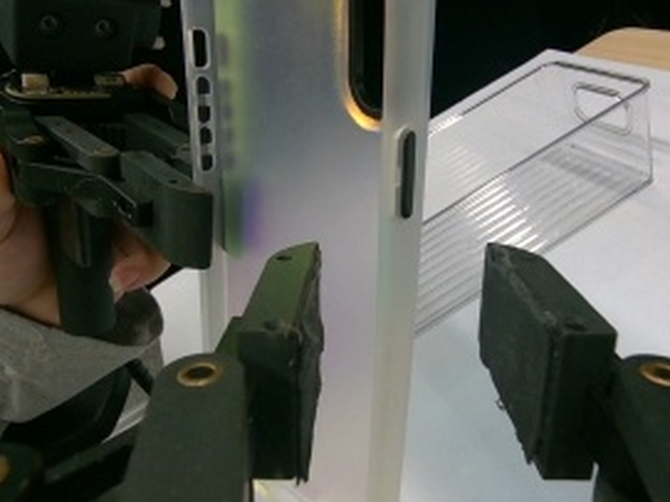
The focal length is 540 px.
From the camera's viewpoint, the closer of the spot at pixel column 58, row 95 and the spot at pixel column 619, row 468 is the spot at pixel column 619, row 468.
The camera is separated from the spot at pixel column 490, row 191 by 43 cm.
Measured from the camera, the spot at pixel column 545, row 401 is 7 cm away.
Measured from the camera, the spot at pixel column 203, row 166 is 16 cm away.
